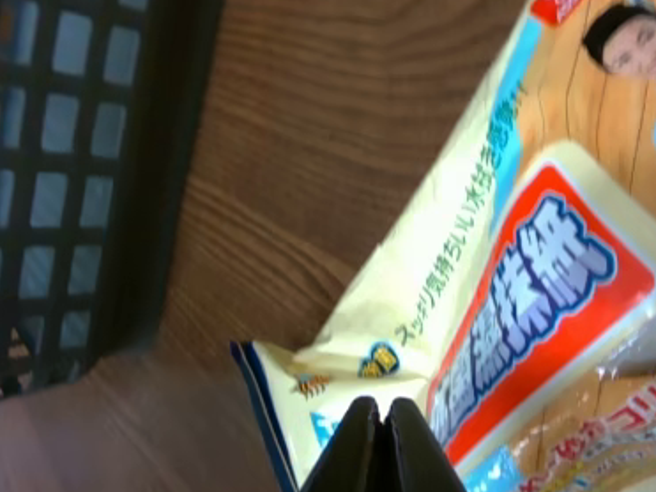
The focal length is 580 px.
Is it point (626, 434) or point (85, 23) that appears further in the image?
point (85, 23)

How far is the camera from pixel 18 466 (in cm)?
56.0

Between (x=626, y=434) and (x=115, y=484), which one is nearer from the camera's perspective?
(x=626, y=434)

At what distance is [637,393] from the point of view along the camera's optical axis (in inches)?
4.45

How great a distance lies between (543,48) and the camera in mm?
143

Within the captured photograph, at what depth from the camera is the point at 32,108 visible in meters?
0.261

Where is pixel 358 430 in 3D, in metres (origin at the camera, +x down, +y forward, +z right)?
(0.025, 0.080, 0.004)

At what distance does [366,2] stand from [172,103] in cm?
13.0

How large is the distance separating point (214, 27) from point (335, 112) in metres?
0.114

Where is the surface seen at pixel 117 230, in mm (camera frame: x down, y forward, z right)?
(-8, 310, -109)

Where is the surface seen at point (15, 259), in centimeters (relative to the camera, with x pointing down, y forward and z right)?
(0.6, 27.9, -14.4)

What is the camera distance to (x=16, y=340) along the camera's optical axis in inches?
11.59

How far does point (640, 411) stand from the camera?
0.115 m

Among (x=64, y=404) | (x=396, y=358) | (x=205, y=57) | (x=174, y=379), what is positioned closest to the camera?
(x=396, y=358)

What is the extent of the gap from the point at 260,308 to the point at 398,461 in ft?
0.704

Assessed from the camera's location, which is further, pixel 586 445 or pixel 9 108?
pixel 9 108

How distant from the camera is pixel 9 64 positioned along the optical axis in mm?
249

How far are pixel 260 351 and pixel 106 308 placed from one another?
0.439 feet

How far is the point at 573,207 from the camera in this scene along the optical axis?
124mm

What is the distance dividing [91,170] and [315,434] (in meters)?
0.175

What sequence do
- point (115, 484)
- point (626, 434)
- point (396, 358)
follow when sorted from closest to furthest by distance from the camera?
point (626, 434) → point (396, 358) → point (115, 484)

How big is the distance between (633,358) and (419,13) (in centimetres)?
15.2

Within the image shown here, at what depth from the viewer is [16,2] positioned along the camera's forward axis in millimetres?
243
